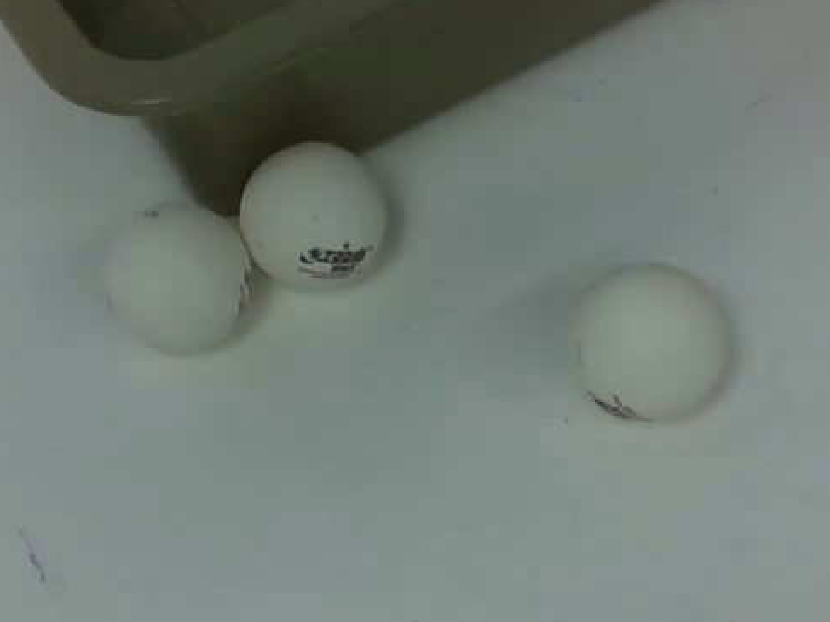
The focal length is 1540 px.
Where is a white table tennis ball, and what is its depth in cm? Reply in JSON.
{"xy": [651, 329], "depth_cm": 37.1}
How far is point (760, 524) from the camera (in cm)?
37.8
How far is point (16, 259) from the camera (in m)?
0.444
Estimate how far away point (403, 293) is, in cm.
42.5
